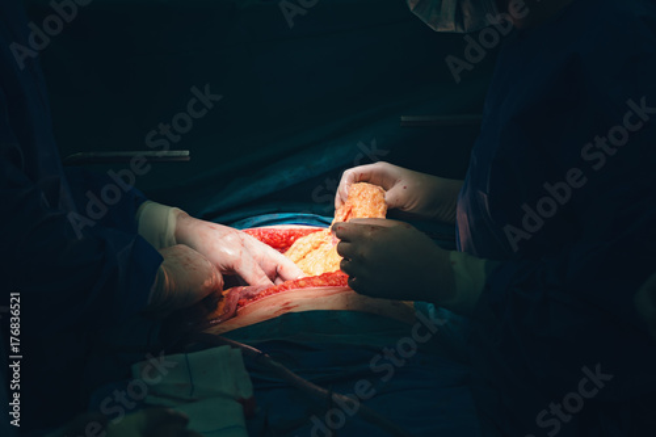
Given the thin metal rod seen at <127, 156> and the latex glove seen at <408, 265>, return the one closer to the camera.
the latex glove

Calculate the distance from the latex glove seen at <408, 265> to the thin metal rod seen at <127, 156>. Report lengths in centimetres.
54.5 cm

